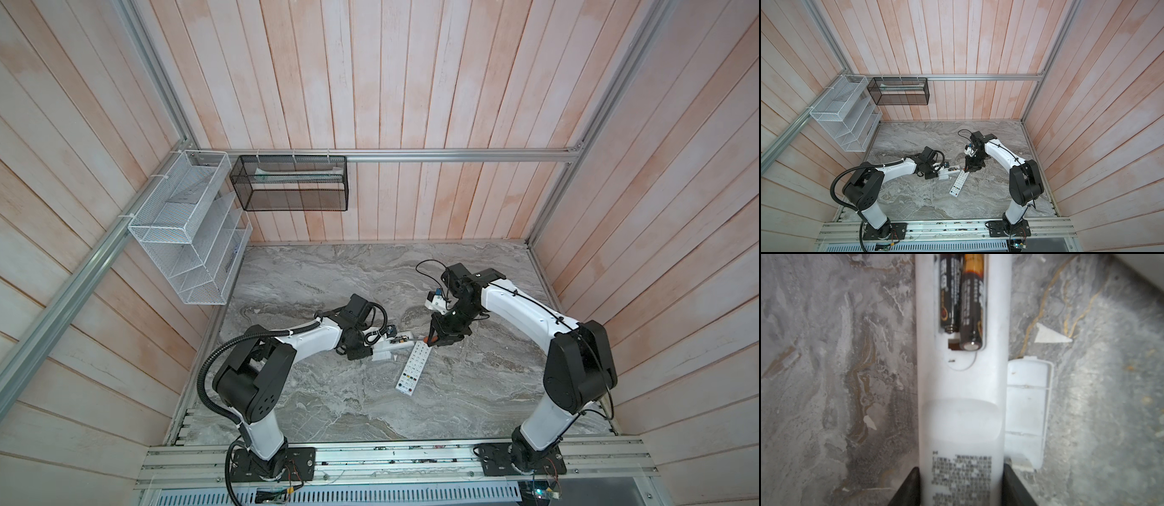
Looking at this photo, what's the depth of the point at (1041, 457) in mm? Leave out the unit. 90
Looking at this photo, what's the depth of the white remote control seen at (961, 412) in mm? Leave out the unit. 76
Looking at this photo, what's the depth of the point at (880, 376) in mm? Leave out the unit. 107
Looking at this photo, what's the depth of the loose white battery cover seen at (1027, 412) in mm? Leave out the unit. 90
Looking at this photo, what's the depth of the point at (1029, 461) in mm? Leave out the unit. 90
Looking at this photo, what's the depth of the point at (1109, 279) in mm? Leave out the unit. 79
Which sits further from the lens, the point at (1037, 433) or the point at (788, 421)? point at (788, 421)
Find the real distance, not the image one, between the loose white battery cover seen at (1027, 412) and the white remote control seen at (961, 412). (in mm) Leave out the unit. 41
